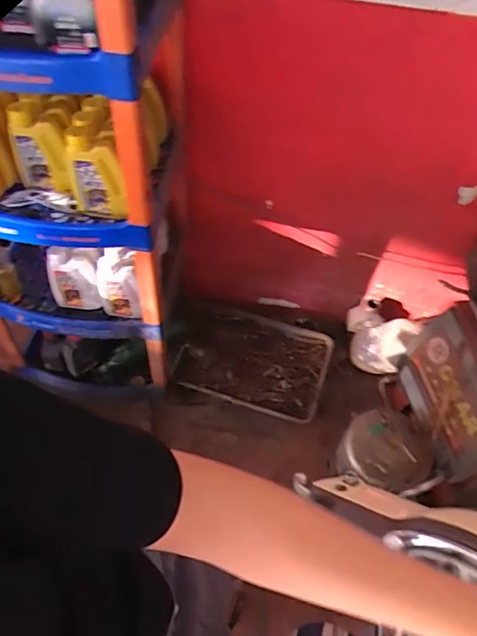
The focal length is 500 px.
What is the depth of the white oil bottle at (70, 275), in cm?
141.6
